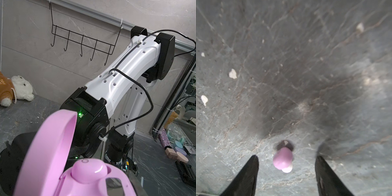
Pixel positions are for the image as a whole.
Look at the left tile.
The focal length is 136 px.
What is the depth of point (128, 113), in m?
0.422
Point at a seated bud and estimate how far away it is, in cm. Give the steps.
Pixel: (89, 170)
Edges: (71, 171), (107, 171)
Size in pixels = 107 − 71 = 36 px
Actual size ≈ 2.0 cm
Distance from the camera = focal length × actual size ÷ size in pixels = 136 × 2.0 ÷ 36 = 7.6 cm
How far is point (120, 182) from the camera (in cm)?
7.1
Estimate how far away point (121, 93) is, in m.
0.262
